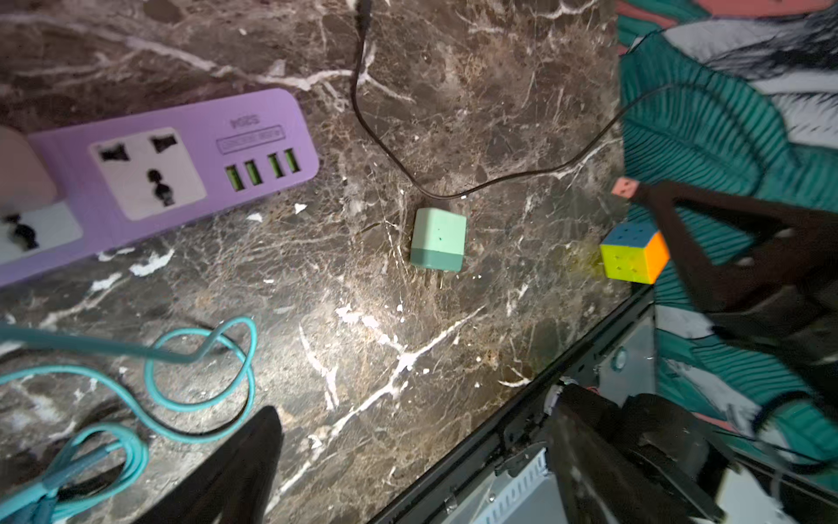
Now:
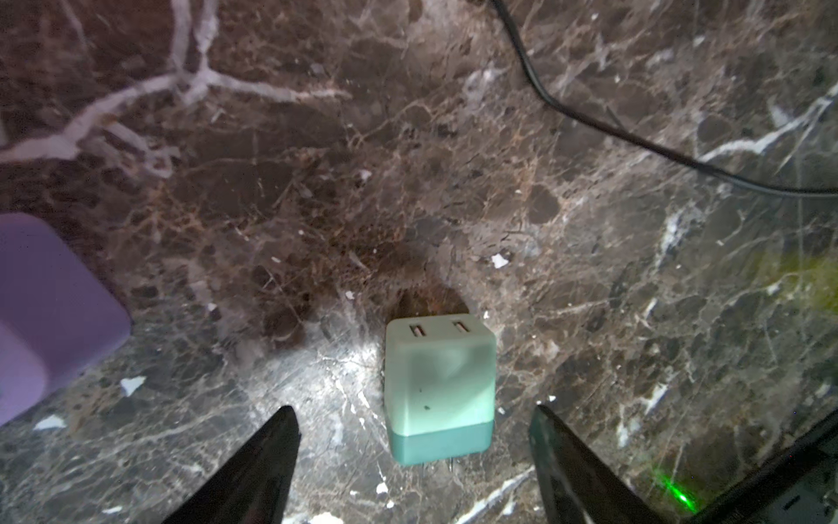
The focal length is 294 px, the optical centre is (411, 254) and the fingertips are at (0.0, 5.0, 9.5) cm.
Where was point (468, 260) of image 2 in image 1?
[450, 190]
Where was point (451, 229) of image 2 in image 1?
[445, 174]
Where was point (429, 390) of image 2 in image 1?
[442, 230]
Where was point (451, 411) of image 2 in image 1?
[448, 245]
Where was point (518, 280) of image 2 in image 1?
[469, 208]
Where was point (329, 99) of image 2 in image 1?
[408, 101]
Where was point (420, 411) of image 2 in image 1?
[437, 239]
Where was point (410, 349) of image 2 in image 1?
[435, 210]
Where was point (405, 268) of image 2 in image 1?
[426, 186]
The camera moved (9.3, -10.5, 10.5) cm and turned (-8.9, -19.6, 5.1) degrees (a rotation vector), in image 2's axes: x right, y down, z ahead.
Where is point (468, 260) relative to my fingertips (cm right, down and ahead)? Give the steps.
In image 1: (450, 190)
Lens distortion: small
Without the rotation = (450, 190) rotated by (8.9, 19.6, -5.1) degrees = (558, 120)
Disparity in y = 120 - 260 = -140 px
Pixels from centre = 120 - 254 = -134 px
Depth = (focal length * move down - pixels from centre * move ahead) / disparity = (294 * (-10.5) - (-134) * 10.5) / (-140) = (-3087 - (-1407)) / (-140) = -1680 / (-140) = 12.0 cm
Right of the camera = (x - centre x) * depth / focal length = (468 - 411) * 12.0 / 294 = 2.3 cm
Down from the camera = (y - centre y) * depth / focal length = (260 - 254) * 12.0 / 294 = 0.2 cm
Offset = (right, down, depth) - fingertips = (2.3, 0.2, 12.0) - (0.0, 5.0, 9.5) = (2.3, -4.8, 2.5) cm
If I closed now, would that point be between the fingertips? no
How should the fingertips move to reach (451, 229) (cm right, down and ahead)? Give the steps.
In image 1: (445, 174)
Lens distortion: small
Without the rotation = (445, 174) rotated by (8.9, 19.6, -5.1) degrees = (550, 102)
Disparity in y = 102 - 229 = -127 px
Pixels from centre = 102 - 254 = -152 px
Depth = (focal length * move down - pixels from centre * move ahead) / disparity = (294 * (-10.5) - (-152) * 10.5) / (-127) = (-3087 - (-1596)) / (-127) = -1491 / (-127) = 11.7 cm
Right of the camera = (x - centre x) * depth / focal length = (451 - 411) * 11.7 / 294 = 1.6 cm
Down from the camera = (y - centre y) * depth / focal length = (229 - 254) * 11.7 / 294 = -1.0 cm
Offset = (right, down, depth) - fingertips = (1.6, -1.0, 11.7) - (0.0, 5.0, 9.5) = (1.6, -6.0, 2.2) cm
If I closed now, would that point be between the fingertips? no
